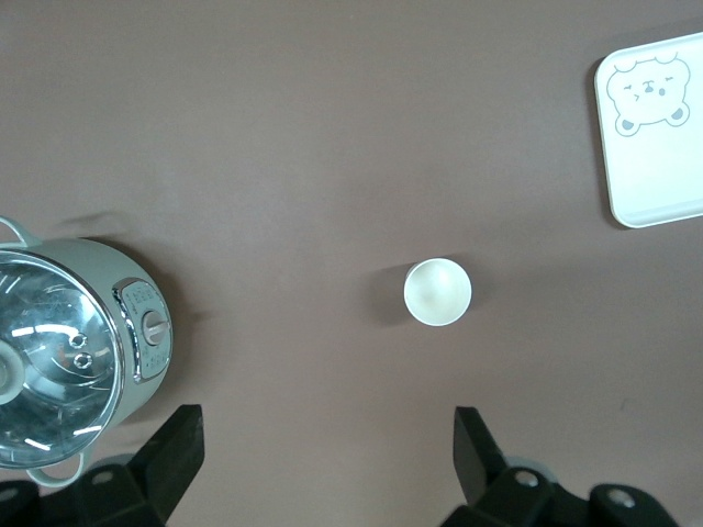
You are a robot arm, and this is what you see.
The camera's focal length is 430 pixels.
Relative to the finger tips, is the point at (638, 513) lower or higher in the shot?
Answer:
Lower.
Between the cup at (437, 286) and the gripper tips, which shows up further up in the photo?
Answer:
The cup at (437, 286).
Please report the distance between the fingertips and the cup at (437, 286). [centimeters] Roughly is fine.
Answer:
~42 centimeters.
